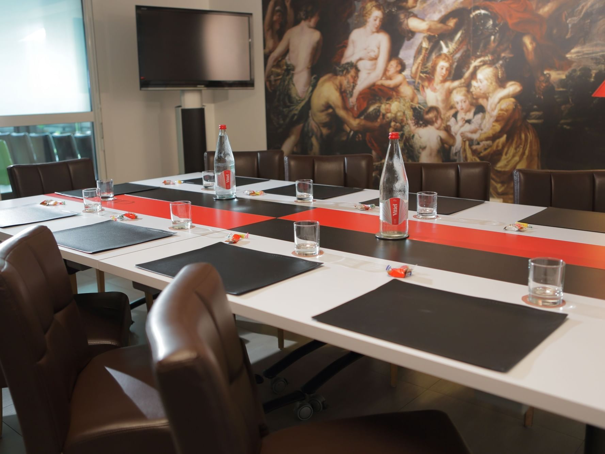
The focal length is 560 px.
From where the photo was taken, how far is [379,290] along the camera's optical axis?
4.25 feet

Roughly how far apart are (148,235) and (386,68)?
10.4ft

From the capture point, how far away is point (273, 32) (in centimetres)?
521

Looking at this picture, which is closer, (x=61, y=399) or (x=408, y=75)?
(x=61, y=399)

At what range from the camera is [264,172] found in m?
3.58

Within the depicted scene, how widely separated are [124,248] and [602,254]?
139 cm

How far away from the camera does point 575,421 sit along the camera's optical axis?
6.75 feet

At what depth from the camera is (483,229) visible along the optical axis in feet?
6.18

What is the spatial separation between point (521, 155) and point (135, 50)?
3.59 meters

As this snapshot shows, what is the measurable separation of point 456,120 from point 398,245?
2785 millimetres

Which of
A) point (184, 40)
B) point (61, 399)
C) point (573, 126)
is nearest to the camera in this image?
point (61, 399)

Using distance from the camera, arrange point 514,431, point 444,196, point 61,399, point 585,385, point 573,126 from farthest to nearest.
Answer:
point 573,126 > point 444,196 > point 514,431 > point 61,399 > point 585,385

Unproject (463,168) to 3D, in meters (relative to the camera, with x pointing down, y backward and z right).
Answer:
(-0.29, -2.76, 0.79)

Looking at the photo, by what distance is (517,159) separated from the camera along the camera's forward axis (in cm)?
400

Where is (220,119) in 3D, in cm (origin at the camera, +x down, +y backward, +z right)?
(-114, -591, -87)

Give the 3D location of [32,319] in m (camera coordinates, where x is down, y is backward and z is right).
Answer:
(0.19, -1.17, -0.57)

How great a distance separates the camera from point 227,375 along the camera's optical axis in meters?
0.90

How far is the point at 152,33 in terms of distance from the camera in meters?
4.80

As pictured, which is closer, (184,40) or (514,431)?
(514,431)

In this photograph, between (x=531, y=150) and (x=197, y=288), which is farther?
(x=531, y=150)

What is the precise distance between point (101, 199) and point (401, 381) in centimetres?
158

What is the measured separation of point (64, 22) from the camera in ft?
15.8

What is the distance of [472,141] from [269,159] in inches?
63.1
